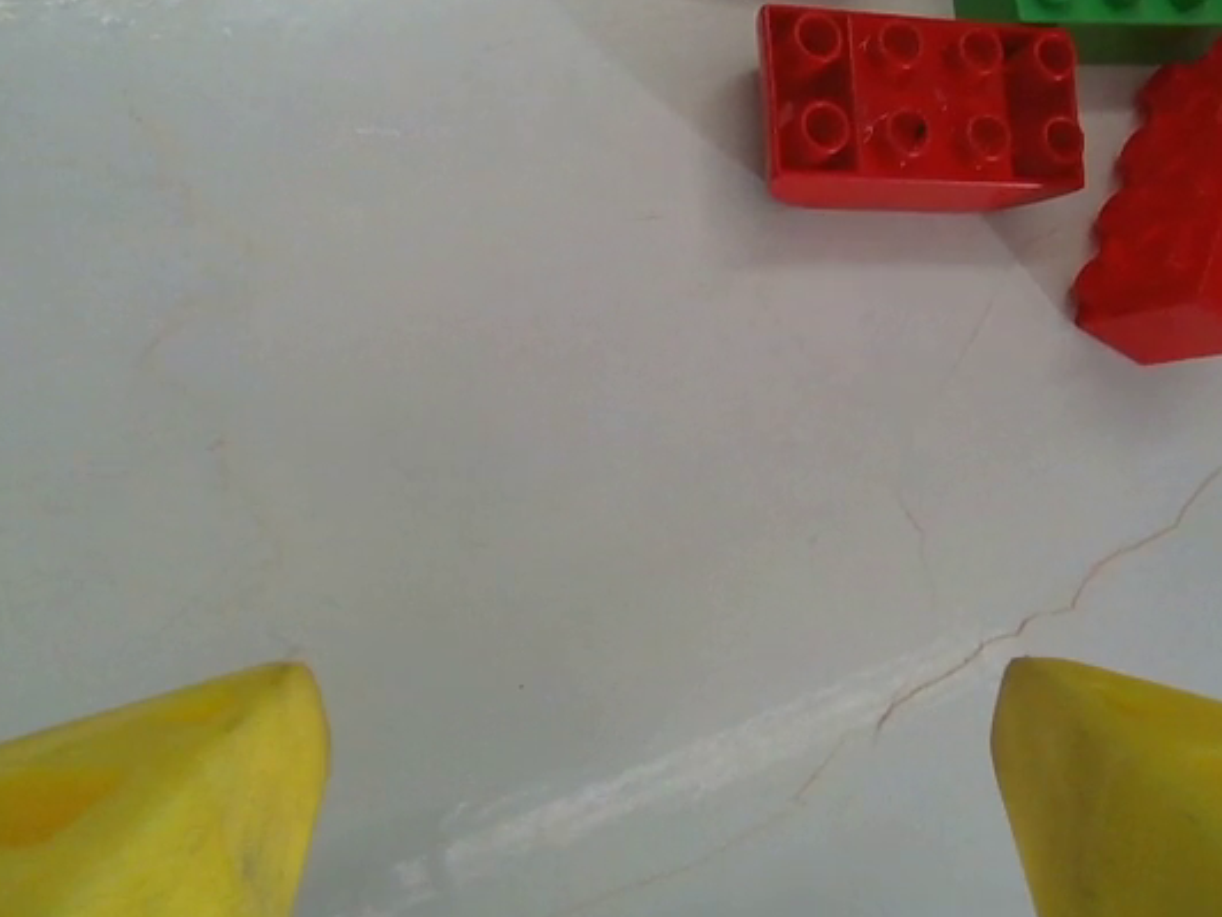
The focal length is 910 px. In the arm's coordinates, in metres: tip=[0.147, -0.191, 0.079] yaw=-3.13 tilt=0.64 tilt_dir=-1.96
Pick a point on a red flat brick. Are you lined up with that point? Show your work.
Red flat brick: at (919, 106)
Spot straight below the gripper: (553, 625)
Offset right in the image ≈ 0.063 m
Offset up in the image ≈ 0.090 m
Image right, in the arm's axes = (cos(yaw), sin(yaw)) = (cos(-3.13), sin(-3.13)) = (-1.000, -0.012)
Image up, in the arm's axes = (-sin(yaw), cos(yaw)) = (0.012, -1.000)
Move = offset right × image right + offset up × image up = 0.063 × (-1.000, -0.012) + 0.090 × (0.012, -1.000) = (-0.062, -0.091) m
Target = tip + move = (0.147, -0.191) + (-0.062, -0.091) = (0.085, -0.282) m
Distance to move = √((-0.062)² + (-0.091)²) = 0.110 m
Lined up (within 0.02 m)? 0.110 ≥ 0.02, so no
